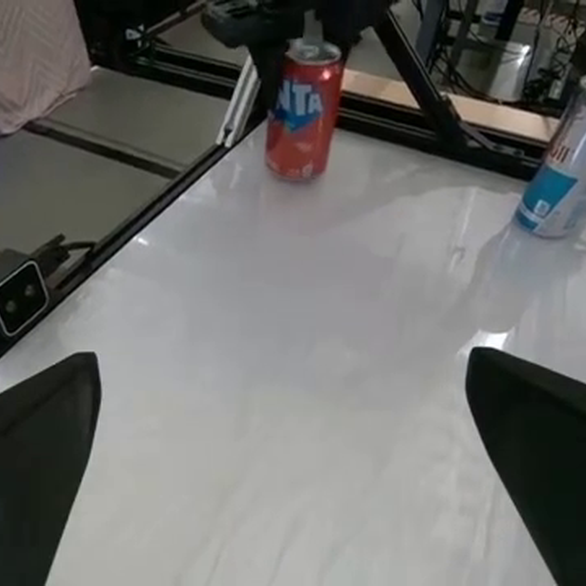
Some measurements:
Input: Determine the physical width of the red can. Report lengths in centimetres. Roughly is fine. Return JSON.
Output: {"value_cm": 6}
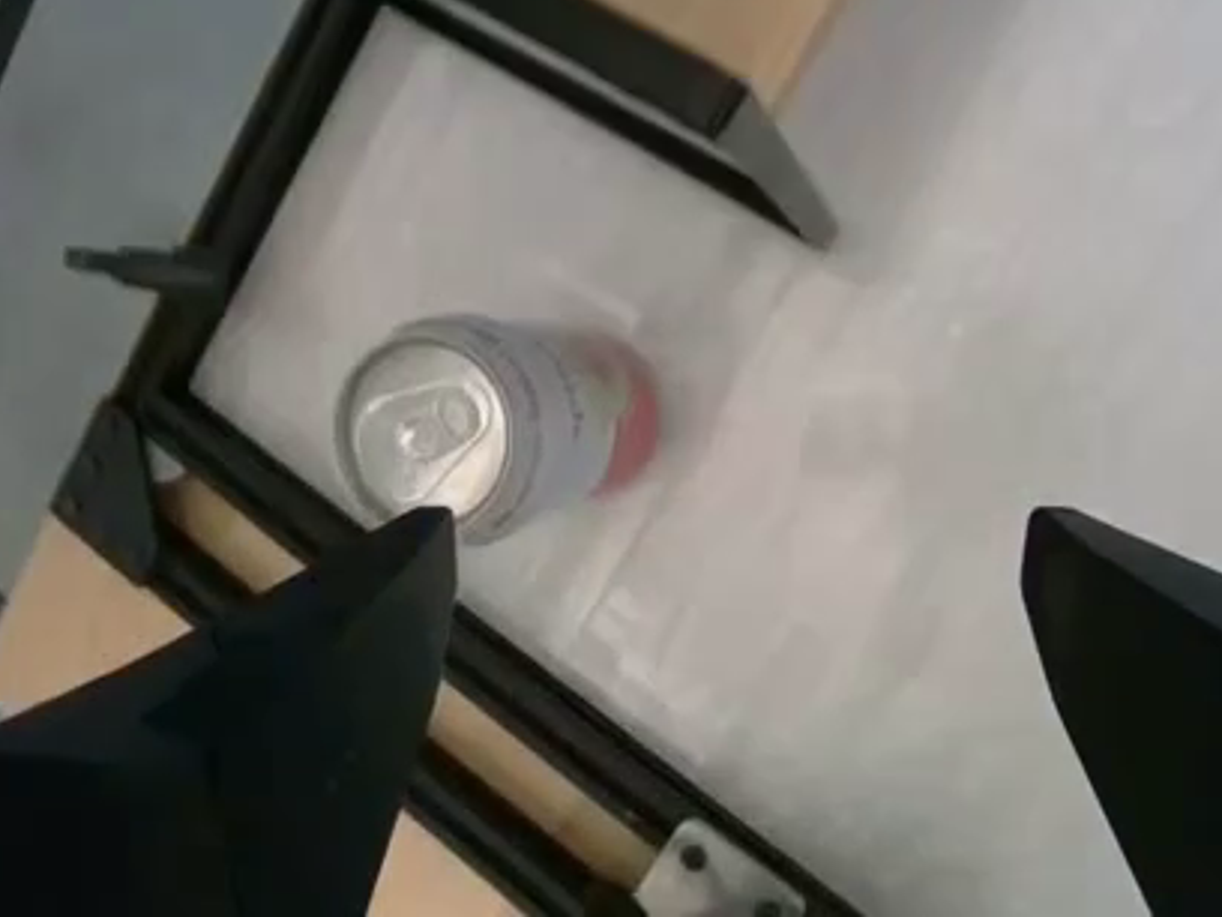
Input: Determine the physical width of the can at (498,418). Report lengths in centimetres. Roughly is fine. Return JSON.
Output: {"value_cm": 6}
